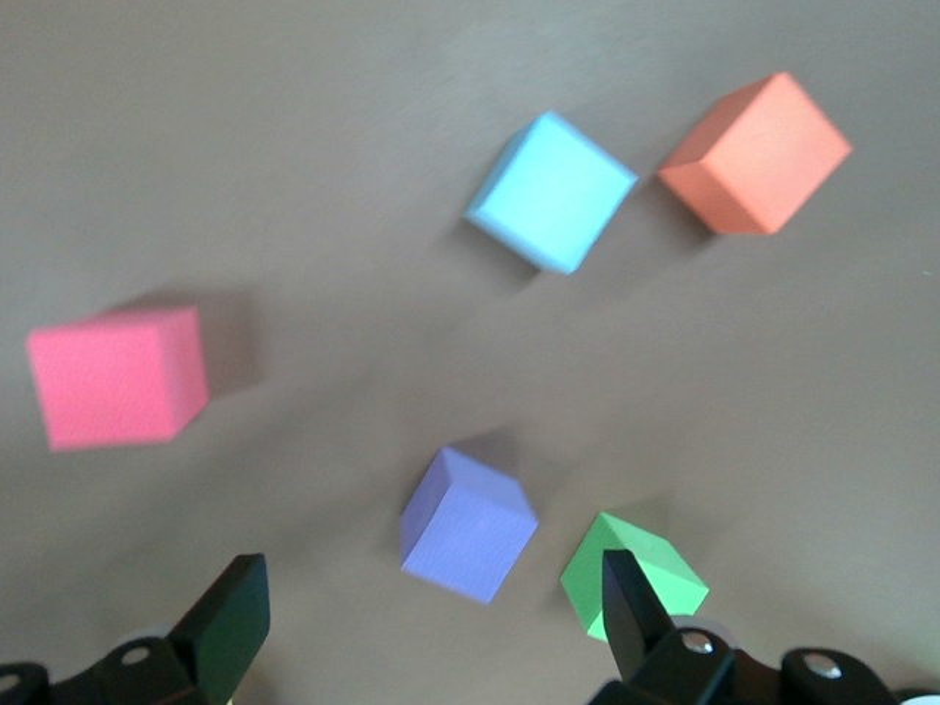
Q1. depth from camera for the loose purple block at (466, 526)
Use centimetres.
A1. Measured from the camera, the loose purple block at (466, 526) is 33.1 centimetres away.

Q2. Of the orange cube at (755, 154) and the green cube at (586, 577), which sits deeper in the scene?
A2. Of the orange cube at (755, 154) and the green cube at (586, 577), the camera is farther from the green cube.

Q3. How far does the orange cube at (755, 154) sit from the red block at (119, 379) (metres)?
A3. A string stretched from the red block at (119, 379) to the orange cube at (755, 154) would measure 0.353 metres.

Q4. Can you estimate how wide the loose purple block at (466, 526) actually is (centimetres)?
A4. The width of the loose purple block at (466, 526) is 7.9 centimetres.

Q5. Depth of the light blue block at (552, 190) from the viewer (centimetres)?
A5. The light blue block at (552, 190) sits 29.4 centimetres from the camera.

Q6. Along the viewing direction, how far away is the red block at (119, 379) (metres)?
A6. The red block at (119, 379) appears at a camera distance of 0.286 metres.

